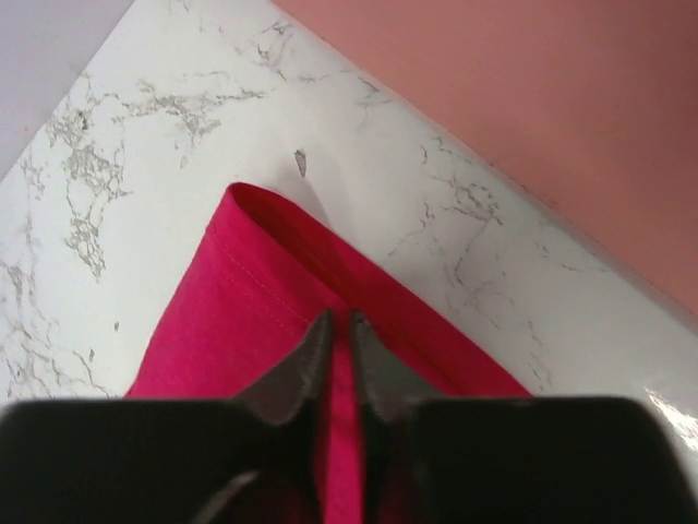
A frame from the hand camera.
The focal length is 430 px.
Please compute the straight-line distance between the surface at [411, 61] and the surface at [259, 126]. Report lengths in millimetres. Answer in a sentence. My estimate is 84 millimetres.
Who's closer to the camera, the surface at [125, 35] or the surface at [671, 425]? Tell me briefly. the surface at [671, 425]
Depth reading at the surface at [351, 80] in millimetres? Answer in a sentence. Its depth is about 180 millimetres.
camera distance: the surface at [259, 126] less than the surface at [411, 61]? Return a boolean. False
Is the surface at [266, 293] less than 360 millimetres away from where the picture was taken? Return a boolean. True
How far away from the viewer does the surface at [614, 381] sit in millimetres? Tell me briefly. Estimated at 124 millimetres.
Could you tell me how far apart the surface at [351, 80] and the surface at [671, 425] really are in millimetres? Tell me briefly. 163 millimetres
